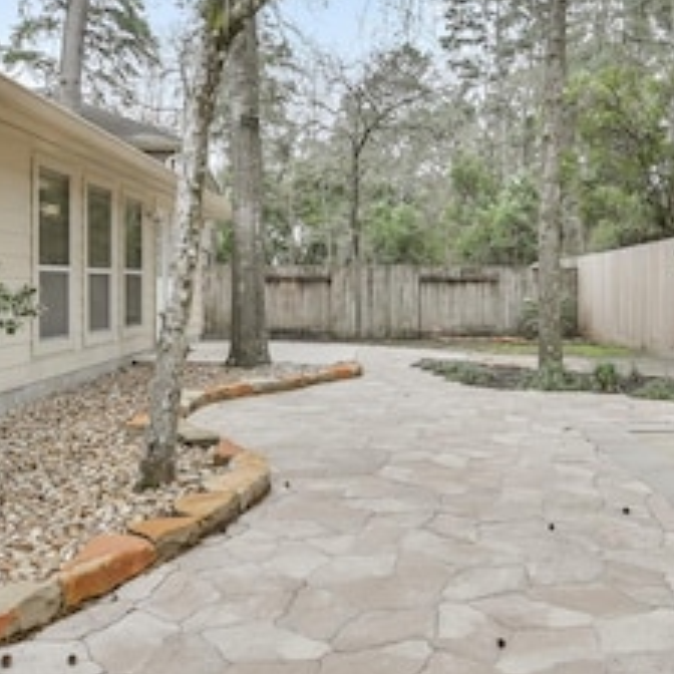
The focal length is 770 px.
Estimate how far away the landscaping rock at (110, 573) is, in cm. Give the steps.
Edges: (63, 603), (154, 546)
Physical size ~ 36.8 cm
Size in the image = sqrt((154 - 63)**2 + (603 - 546)**2) = 107 px
Depth = focal length * physical size / size in the image = 770 * 36.8 / 107 = 264.8 cm
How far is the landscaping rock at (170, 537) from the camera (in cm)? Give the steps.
Edges: (128, 529), (203, 529)
Physical size ~ 28.8 cm
Size in the image = 203 - 128 = 75 px
Depth = focal length * physical size / size in the image = 770 * 28.8 / 75 = 295.7 cm
